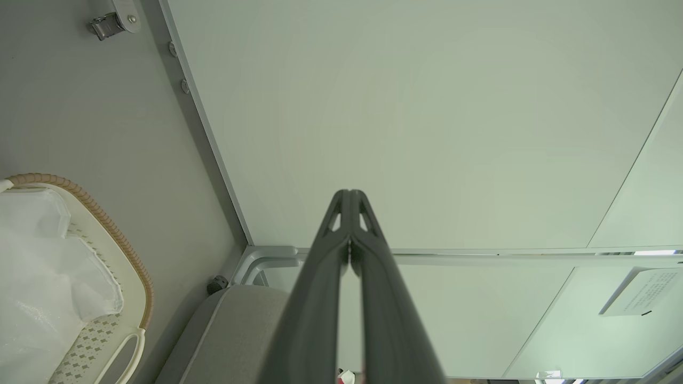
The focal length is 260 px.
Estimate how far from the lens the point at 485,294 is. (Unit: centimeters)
about 96.2 centimeters
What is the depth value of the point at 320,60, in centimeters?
about 58.4 centimeters
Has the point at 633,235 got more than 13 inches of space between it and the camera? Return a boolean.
true
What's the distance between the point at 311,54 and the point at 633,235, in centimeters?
about 108.7 centimeters
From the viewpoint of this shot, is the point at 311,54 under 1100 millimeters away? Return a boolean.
true
